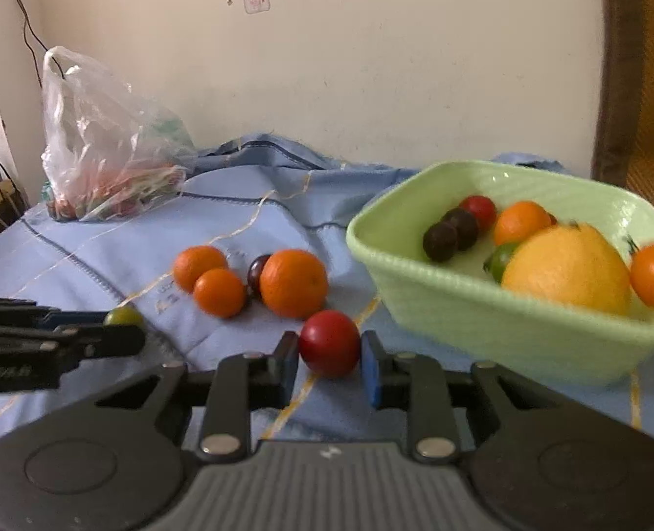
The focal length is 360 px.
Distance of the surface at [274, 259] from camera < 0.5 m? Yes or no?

yes

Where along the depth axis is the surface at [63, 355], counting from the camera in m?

approximately 0.127 m

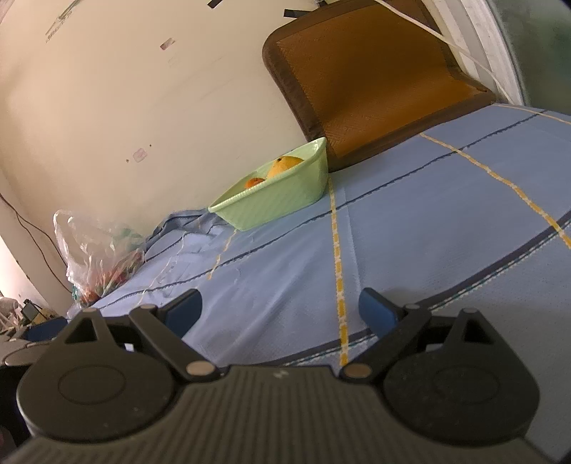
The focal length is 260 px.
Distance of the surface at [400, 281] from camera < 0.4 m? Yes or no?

yes

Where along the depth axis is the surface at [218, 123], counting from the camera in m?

approximately 0.511 m

